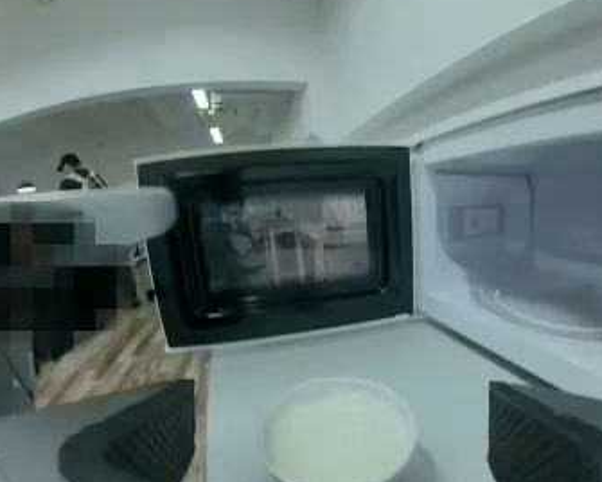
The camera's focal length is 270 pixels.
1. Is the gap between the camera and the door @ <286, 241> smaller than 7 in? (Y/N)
N
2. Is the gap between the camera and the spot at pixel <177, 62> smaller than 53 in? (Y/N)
N
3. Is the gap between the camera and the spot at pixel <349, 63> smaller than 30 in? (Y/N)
N
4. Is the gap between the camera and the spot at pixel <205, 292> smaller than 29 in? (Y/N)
Y
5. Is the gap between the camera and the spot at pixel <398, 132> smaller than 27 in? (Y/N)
N
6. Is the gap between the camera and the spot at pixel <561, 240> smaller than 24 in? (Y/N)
Y
